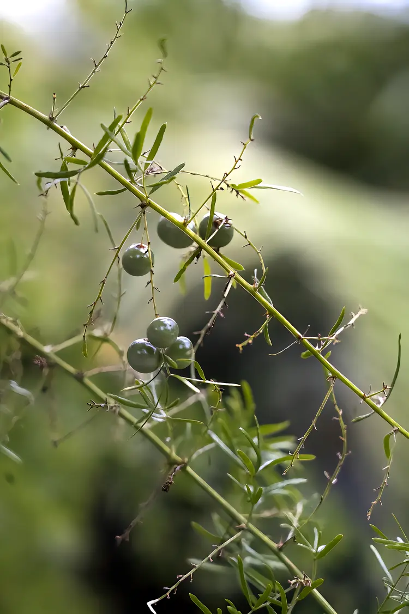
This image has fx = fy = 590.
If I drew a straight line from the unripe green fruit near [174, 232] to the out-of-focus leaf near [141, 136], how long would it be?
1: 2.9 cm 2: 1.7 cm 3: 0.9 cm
1
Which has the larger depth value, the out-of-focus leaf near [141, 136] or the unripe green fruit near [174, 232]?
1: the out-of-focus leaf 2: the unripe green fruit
2
